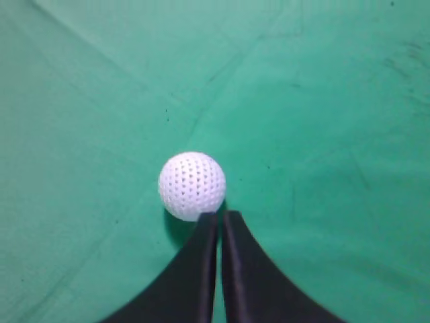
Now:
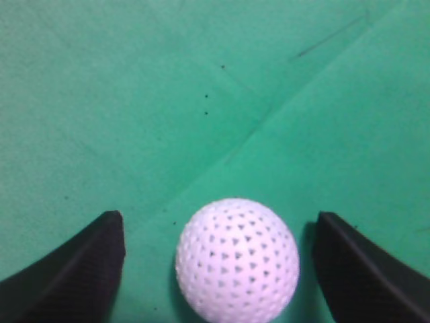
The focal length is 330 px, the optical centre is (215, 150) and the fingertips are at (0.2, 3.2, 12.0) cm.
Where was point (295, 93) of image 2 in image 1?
[214, 99]
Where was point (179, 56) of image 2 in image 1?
[149, 93]
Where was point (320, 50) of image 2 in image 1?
[222, 74]
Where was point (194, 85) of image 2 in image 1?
[159, 107]
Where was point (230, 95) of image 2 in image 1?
[178, 107]
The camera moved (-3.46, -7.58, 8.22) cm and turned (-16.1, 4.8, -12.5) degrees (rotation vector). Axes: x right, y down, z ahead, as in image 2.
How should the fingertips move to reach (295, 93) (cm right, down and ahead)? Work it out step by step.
Match in image 1: (214, 99)
Lens distortion: small
Without the rotation = (214, 99) rotated by (16.1, -4.8, 12.5) degrees = (208, -5)
Parallax in y = -5 - 93 = -98 px
Pixels from centre = -5 - 150 = -155 px
Depth = (focal length · move down - pixels from centre · move ahead) / parallax = (330 · (-7.58) - (-155) · 8.22) / (-98) = (-2501.4 - (-1274.1)) / (-98) = -1227.3 / (-98) = 12.5 cm
Right of the camera = (x - centre x) · depth / focal length = (295 - 215) · 12.5 / 330 = 3.0 cm
Down from the camera = (y - centre y) · depth / focal length = (93 - 150) · 12.5 / 330 = -2.2 cm
From the fingertips = (right, down, depth) - fingertips = (3.0, -2.2, 12.5) - (0.2, 3.2, 12.0) = (2.8, -5.4, 0.5) cm
Between the fingers? no
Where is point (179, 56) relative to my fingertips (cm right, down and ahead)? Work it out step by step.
Match in image 1: (149, 93)
Lens distortion: small
Without the rotation = (149, 93) rotated by (16.1, -4.8, 12.5) degrees = (138, -30)
Parallax in y = -30 - 56 = -86 px
Pixels from centre = -30 - 150 = -180 px
Depth = (focal length · move down - pixels from centre · move ahead) / parallax = (330 · (-7.58) - (-180) · 8.22) / (-86) = (-2501.4 - (-1479.6)) / (-86) = -1021.8 / (-86) = 11.9 cm
Right of the camera = (x - centre x) · depth / focal length = (179 - 215) · 11.9 / 330 = -1.3 cm
Down from the camera = (y - centre y) · depth / focal length = (56 - 150) · 11.9 / 330 = -3.4 cm
From the fingertips = (right, down, depth) - fingertips = (-1.3, -3.4, 11.9) - (0.2, 3.2, 12.0) = (-1.5, -6.6, -0.1) cm
Between the fingers? no
